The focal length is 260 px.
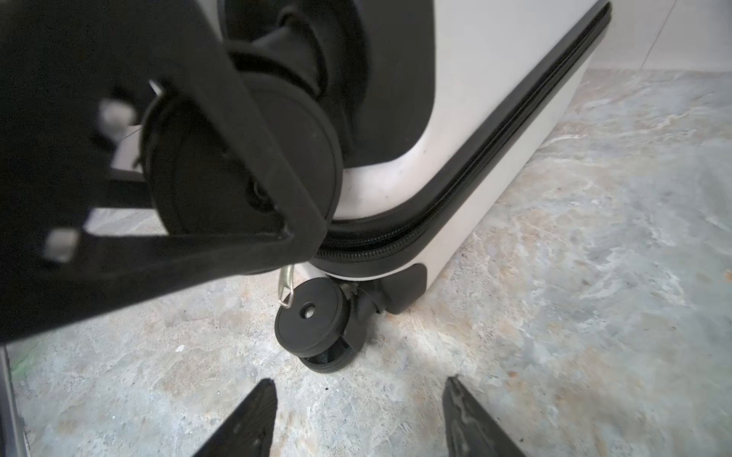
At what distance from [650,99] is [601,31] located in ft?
0.640

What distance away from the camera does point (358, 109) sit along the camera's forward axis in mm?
89

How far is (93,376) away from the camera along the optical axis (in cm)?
25.6

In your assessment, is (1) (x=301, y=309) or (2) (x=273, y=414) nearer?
(2) (x=273, y=414)

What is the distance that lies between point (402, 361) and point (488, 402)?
61mm

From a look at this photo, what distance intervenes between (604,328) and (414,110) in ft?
0.669

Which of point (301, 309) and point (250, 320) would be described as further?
point (250, 320)

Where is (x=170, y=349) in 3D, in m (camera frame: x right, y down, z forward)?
(-0.179, 0.095, 0.253)

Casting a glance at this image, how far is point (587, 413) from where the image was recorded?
15.7 centimetres

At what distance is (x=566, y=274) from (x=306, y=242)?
22.7 centimetres

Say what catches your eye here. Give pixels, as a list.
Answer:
- zipper band [495, 151]

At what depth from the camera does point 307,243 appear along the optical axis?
89 millimetres

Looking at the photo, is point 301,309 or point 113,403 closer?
point 301,309

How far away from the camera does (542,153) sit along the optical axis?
0.963 feet

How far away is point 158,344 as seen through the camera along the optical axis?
10.22 inches

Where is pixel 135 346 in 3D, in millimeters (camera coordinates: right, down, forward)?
(-223, 96, 265)

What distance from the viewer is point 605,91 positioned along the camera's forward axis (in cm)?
33.3

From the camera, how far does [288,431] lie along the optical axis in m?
0.187
